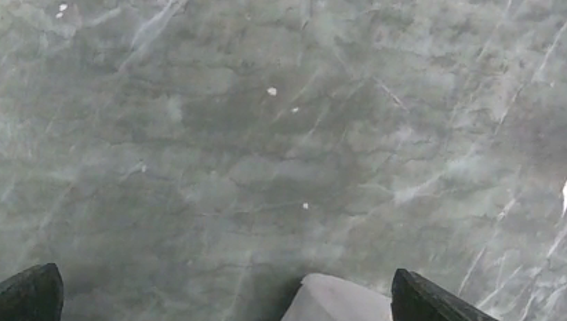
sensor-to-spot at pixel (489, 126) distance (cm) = 24.4
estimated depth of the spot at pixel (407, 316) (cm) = 13.6
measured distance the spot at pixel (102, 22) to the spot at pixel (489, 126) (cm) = 15.3
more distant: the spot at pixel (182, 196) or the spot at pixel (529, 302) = spot at pixel (529, 302)
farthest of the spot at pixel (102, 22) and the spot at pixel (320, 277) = spot at pixel (320, 277)
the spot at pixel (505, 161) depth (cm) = 25.2
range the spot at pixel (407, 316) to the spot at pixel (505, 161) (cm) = 13.6
